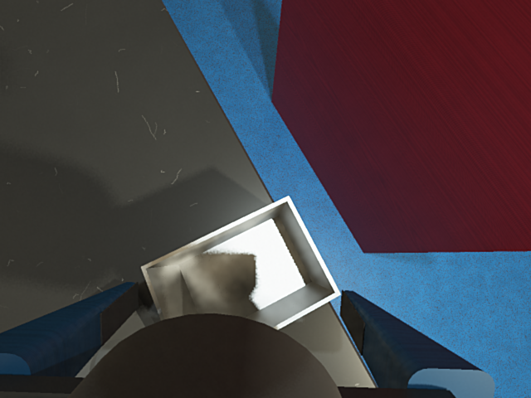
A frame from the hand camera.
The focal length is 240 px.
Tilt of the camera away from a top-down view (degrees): 13
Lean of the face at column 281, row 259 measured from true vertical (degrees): 90
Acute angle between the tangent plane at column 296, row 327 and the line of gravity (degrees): 90
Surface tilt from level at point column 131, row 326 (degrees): 0
